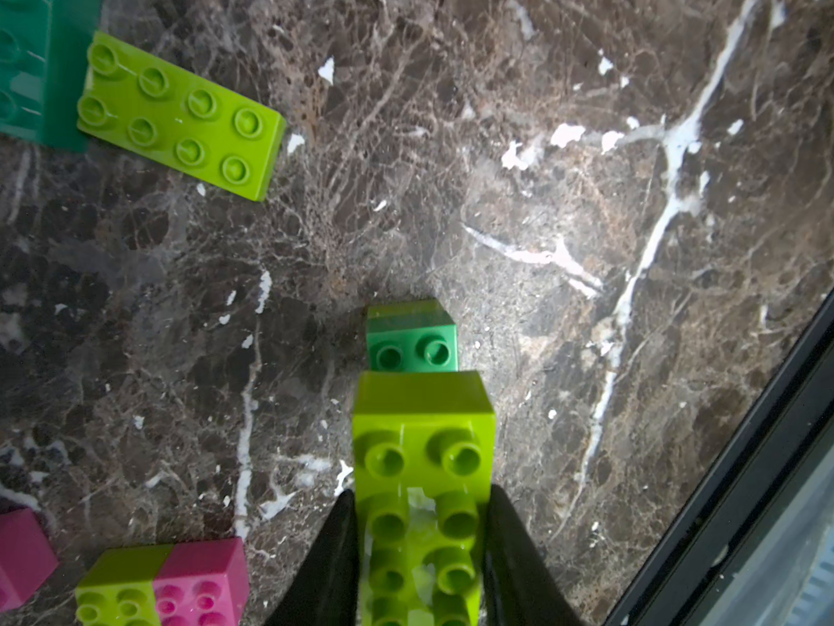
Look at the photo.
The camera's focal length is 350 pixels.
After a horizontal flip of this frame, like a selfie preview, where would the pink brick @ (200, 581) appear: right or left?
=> right
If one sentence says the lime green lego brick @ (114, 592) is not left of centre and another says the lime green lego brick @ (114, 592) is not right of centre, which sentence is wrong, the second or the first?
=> the first
